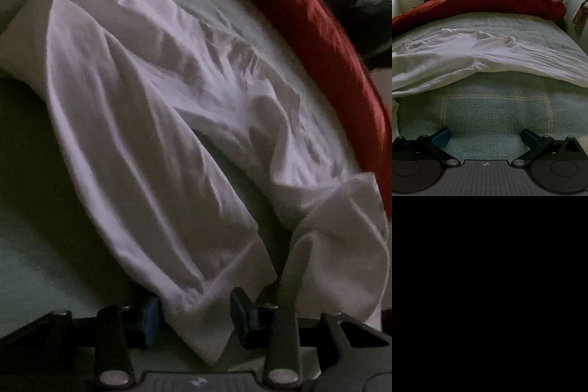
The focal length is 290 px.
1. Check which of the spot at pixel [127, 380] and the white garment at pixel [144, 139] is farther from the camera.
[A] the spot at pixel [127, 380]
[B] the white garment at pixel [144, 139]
[B]
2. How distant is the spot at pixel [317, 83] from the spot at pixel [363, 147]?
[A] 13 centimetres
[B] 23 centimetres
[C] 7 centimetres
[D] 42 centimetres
[B]
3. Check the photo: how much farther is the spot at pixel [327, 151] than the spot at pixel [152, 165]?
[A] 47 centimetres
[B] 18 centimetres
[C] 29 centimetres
[C]
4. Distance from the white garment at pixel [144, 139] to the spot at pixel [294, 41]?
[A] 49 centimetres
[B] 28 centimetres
[A]
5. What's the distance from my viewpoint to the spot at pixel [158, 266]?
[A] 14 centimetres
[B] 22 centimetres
[A]
